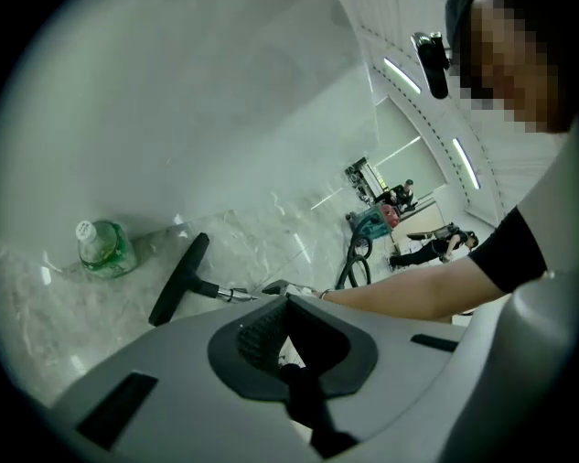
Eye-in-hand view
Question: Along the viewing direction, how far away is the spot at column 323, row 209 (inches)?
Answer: Roughly 42.4 in.

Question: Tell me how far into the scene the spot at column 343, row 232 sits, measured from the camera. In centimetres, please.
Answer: That's 116.4 cm.

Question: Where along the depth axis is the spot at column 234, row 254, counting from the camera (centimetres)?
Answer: 46.3 cm from the camera.

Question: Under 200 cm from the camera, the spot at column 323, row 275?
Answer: Yes.

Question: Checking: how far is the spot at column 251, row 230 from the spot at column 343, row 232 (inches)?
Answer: That's roughly 34.3 in.

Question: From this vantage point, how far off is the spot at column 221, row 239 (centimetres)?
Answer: That's 45.3 cm.

